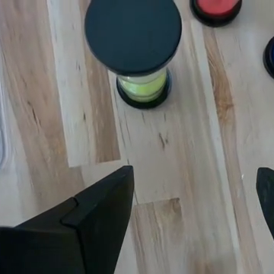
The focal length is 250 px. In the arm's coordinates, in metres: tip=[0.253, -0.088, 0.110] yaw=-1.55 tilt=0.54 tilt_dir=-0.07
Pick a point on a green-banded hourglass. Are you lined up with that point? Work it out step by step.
Green-banded hourglass: pixel (135, 49)
Going straight down, the gripper lands at: (178, 184)
Error right in the picture ≈ -0.028 m
Error up in the picture ≈ 0.062 m
Picture right, in the arm's axes = (cos(yaw), sin(yaw)) = (cos(-1.55), sin(-1.55)) = (0.021, -1.000)
Picture up, in the arm's axes = (-sin(yaw), cos(yaw)) = (1.000, 0.021)
Move = error right · picture right + error up · picture up = -0.028 · (0.021, -1.000) + 0.062 · (1.000, 0.021) = (0.061, 0.029) m
Goal = tip + move = (0.253, -0.088) + (0.061, 0.029) = (0.314, -0.059) m
Length of the move = √(0.061² + 0.029²) = 0.068 m
Lined up (within 0.02 m)? 0.068 ≥ 0.02, so no
